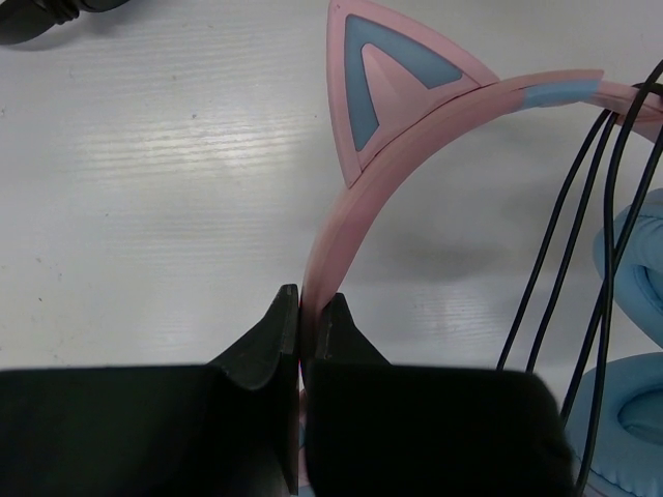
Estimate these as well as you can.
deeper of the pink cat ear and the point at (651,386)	the point at (651,386)
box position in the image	no box visible
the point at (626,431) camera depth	14.9cm
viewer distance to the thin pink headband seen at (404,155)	11.8cm
